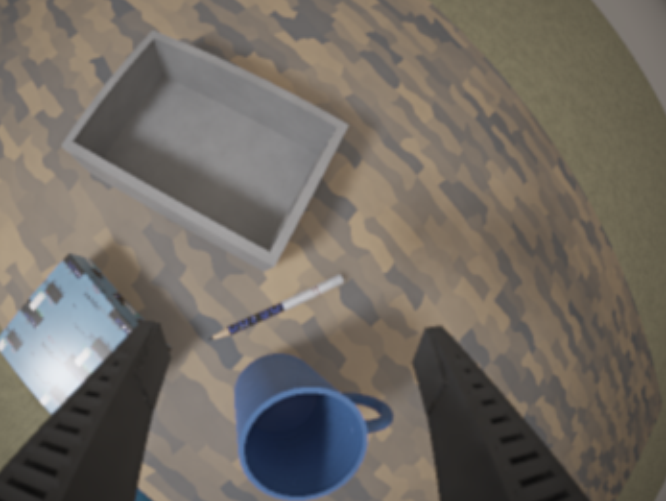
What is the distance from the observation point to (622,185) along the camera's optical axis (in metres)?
1.825

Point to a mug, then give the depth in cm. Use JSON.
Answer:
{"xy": [300, 429], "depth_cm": 27.6}

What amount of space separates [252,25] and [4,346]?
395mm

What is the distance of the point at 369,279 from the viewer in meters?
0.322

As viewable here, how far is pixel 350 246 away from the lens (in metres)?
0.320

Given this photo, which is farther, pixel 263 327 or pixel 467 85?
pixel 467 85

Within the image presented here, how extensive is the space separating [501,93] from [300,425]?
47.3cm

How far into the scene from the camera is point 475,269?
36.0 centimetres

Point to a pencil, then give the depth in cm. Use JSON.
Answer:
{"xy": [281, 308], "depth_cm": 28.7}

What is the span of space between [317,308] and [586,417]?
0.479m

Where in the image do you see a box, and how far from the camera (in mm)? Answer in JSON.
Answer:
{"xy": [66, 329], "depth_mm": 199}

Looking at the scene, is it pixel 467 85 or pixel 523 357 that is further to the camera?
pixel 467 85

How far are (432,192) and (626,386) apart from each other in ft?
1.801

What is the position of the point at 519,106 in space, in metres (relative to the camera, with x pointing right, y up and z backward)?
(0.272, 0.198, -0.424)

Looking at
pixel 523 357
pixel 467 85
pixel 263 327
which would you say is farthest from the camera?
pixel 467 85

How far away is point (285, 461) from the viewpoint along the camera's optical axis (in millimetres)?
220

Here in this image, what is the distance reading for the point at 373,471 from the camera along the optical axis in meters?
0.302

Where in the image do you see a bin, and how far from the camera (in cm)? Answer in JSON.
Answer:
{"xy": [208, 146], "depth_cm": 28.9}

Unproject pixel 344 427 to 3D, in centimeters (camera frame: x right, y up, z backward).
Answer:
(1.1, -12.1, -22.0)

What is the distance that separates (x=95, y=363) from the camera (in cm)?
20.4

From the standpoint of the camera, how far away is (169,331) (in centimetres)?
26.5
